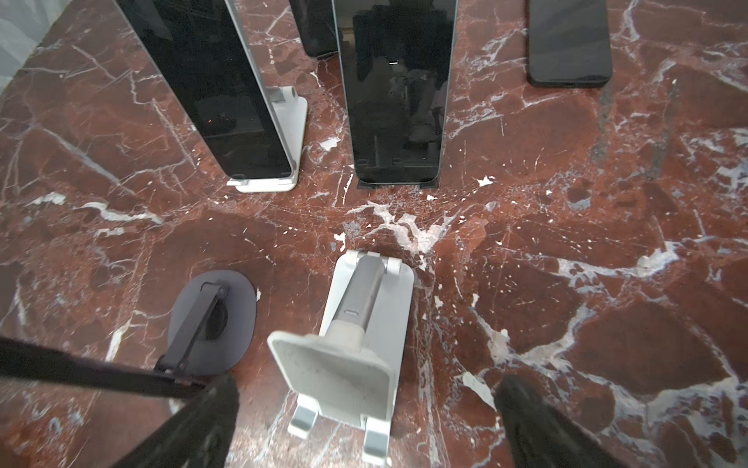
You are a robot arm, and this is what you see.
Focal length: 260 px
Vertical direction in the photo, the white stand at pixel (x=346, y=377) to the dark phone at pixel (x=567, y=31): up.
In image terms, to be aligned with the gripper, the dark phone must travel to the left.
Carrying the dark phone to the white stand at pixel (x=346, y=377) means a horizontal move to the left in the frame.
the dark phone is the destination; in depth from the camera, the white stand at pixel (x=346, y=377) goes farther
